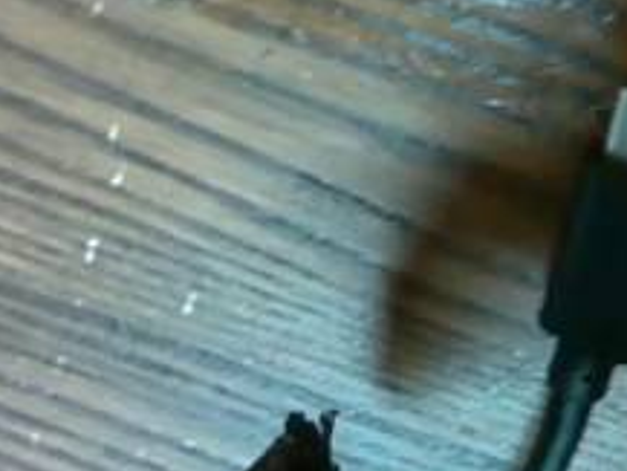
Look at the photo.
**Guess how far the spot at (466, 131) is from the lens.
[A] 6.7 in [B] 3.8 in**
[B]

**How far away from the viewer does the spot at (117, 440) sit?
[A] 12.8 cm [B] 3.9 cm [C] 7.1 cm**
[A]

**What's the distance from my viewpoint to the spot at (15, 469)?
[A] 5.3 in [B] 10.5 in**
[A]

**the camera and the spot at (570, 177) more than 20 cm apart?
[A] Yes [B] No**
[B]

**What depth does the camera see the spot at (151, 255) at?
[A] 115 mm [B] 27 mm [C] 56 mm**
[A]

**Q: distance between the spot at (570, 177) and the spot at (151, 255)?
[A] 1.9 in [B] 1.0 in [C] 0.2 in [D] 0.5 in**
[A]

